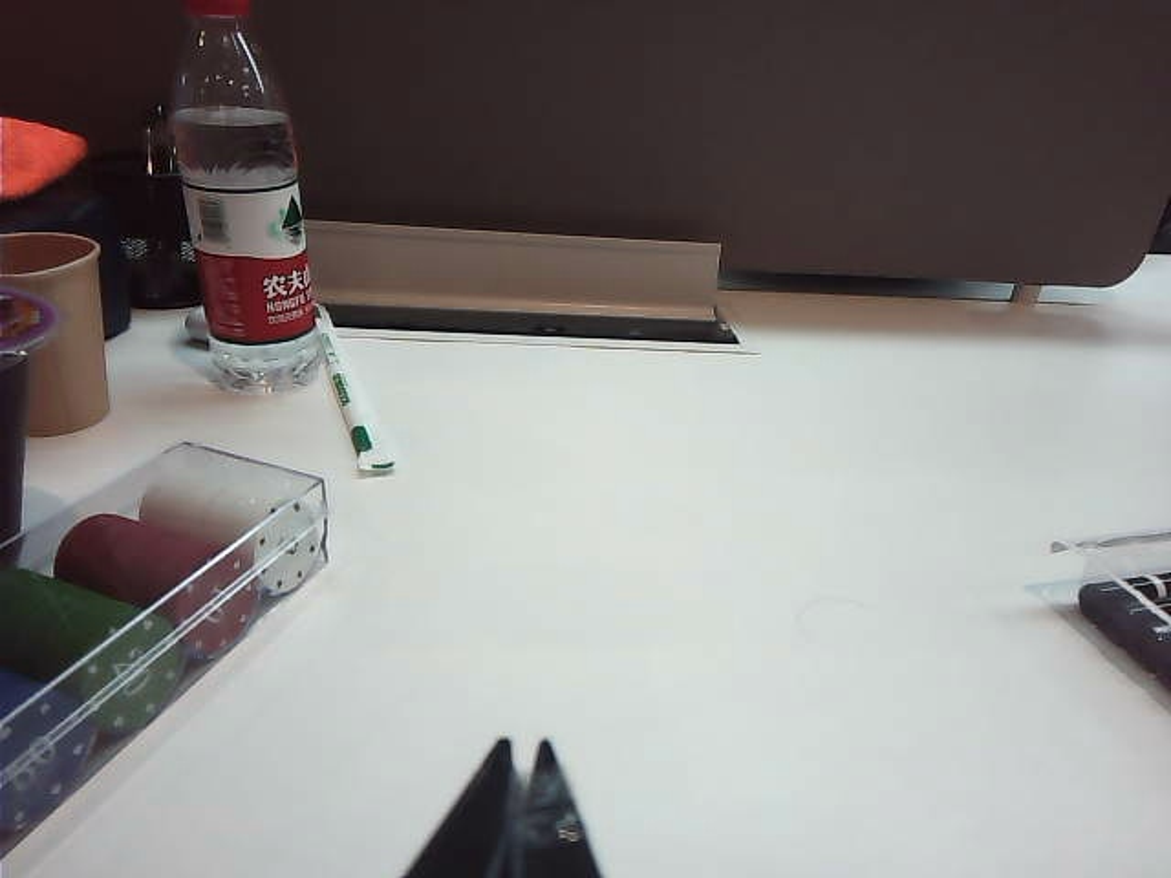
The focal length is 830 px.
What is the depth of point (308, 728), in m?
0.292
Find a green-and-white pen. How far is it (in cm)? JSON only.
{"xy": [376, 458], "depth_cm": 44.8}
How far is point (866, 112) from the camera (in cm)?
67.9
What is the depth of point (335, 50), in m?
0.622
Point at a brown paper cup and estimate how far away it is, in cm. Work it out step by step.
Location: (70, 385)
Endpoints: (48, 233), (60, 434)
Span in the image = sqrt((60 - 48)**2 + (434 - 233)**2) = 201 px
Actual span ~ 11.1 cm
Depth = focal length * actual span / span in the image = 830 * 11.1 / 201 = 45.8 cm
